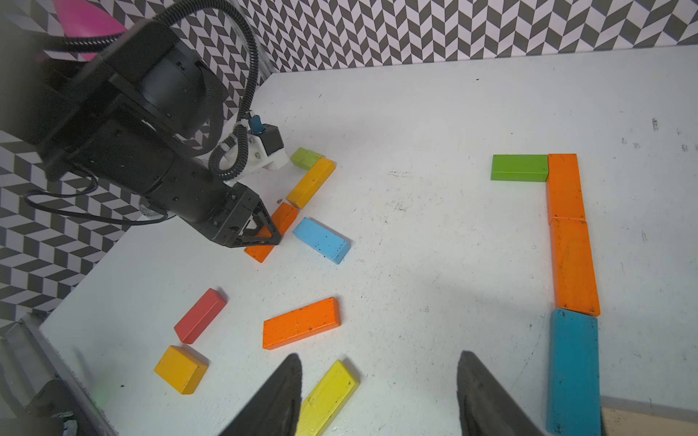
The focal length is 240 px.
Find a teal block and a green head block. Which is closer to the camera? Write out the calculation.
Teal block: pixel (573, 369), depth ≈ 18.6 cm
Green head block: pixel (518, 166), depth ≈ 29.2 cm
Depths: 18.6 < 29.2
Closer to the camera: teal block
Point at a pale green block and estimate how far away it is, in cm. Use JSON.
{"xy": [305, 157], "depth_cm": 43.1}
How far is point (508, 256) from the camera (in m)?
0.255
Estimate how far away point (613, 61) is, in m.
0.358
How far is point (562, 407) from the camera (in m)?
0.177
